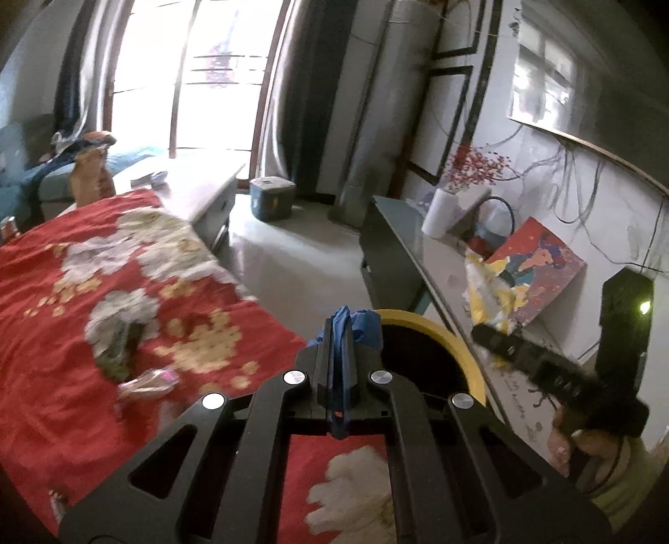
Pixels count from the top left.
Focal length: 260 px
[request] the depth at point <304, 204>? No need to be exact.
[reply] 2.1 m
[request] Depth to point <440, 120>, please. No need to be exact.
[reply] 1.3 m
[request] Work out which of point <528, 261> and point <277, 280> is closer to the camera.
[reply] point <528, 261>
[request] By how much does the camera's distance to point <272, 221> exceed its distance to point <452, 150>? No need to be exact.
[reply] 0.5 m
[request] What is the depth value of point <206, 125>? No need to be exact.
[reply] 1.8 m
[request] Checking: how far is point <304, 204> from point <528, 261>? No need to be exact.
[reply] 1.7 m
